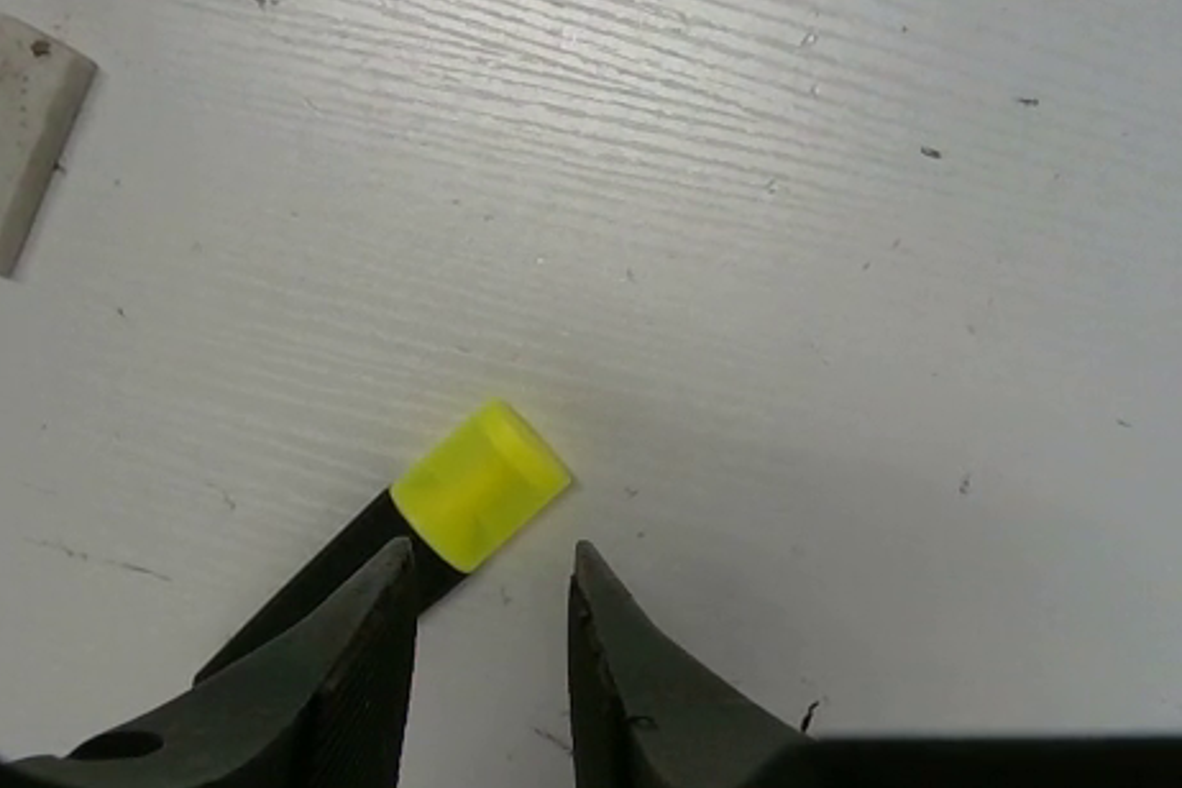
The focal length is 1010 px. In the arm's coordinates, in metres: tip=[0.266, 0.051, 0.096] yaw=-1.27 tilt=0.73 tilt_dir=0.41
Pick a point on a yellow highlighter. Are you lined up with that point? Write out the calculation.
Yellow highlighter: pixel (479, 482)
Where the gripper would land if lowered straight down: (537, 473)
Gap right in the picture ~ -0.013 m
Gap up in the picture ~ -0.002 m
Picture right, in the arm's axes = (cos(yaw), sin(yaw)) = (cos(-1.27), sin(-1.27)) = (0.296, -0.955)
Picture up, in the arm's axes = (-sin(yaw), cos(yaw)) = (0.955, 0.296)
Move = gap right * picture right + gap up * picture up = -0.013 * (0.296, -0.955) + (-0.002) * (0.955, 0.296) = (-0.006, 0.012) m
New position = tip + move = (0.266, 0.051) + (-0.006, 0.012) = (0.260, 0.063) m
Length of the move = sqrt((-0.006)**2 + 0.012**2) = 0.013 m
Lined up (within 0.02 m)? 0.013 < 0.02, so yes
